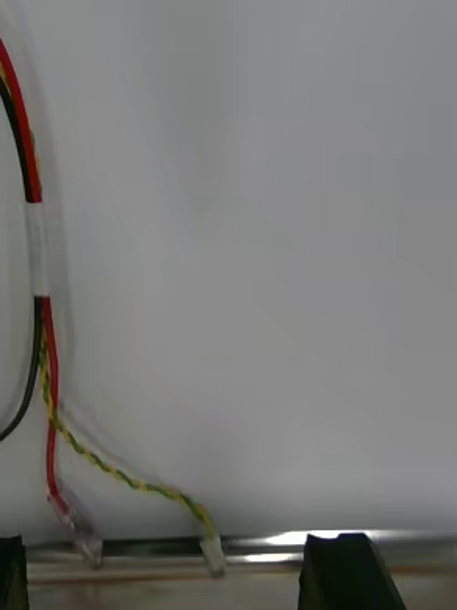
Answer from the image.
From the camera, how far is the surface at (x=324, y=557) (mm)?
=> 103 mm.
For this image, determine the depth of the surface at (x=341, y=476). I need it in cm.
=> 18.5 cm.
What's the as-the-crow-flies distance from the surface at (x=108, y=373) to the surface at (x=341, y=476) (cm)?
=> 7.4 cm.
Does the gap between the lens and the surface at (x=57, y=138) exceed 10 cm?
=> Yes.
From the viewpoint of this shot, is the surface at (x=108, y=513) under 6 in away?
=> No.
